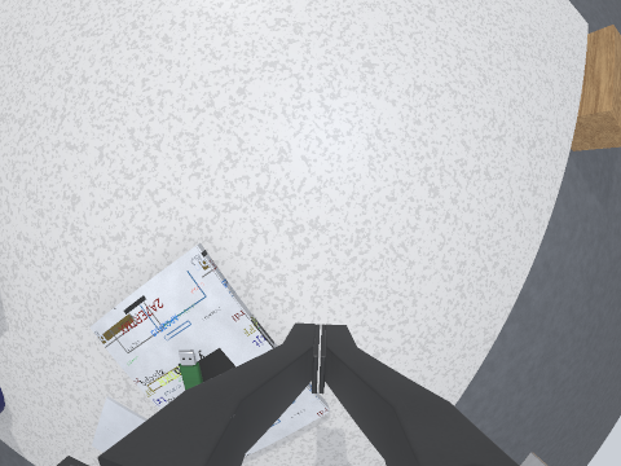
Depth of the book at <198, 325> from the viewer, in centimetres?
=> 21.9 cm
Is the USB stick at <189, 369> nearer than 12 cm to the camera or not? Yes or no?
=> No
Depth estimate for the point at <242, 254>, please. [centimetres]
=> 23.2 cm
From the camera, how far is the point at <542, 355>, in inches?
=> 51.8 in
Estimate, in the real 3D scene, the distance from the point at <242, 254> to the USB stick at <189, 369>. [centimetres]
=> 10.2 cm
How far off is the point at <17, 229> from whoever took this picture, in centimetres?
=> 19.7 cm
